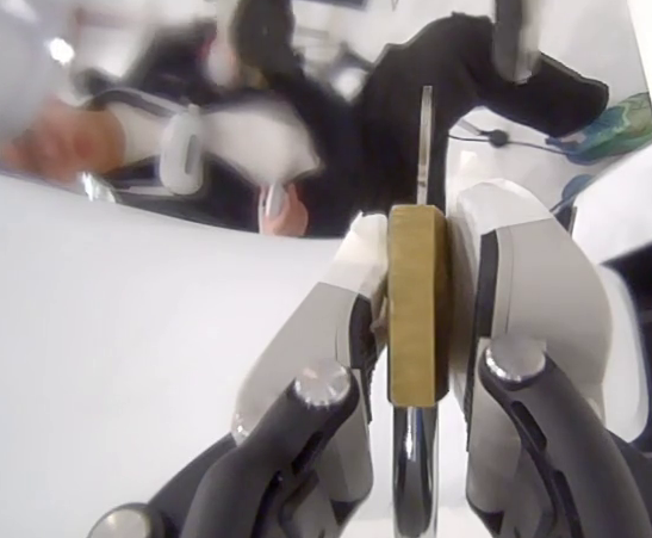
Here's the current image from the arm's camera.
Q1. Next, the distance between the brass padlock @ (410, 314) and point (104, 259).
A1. Around 0.303 meters.

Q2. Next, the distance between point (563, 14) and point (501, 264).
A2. Around 1.666 meters.

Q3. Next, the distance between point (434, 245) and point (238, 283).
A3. Around 0.302 meters.

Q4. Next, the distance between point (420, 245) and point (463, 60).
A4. Around 1.012 meters.

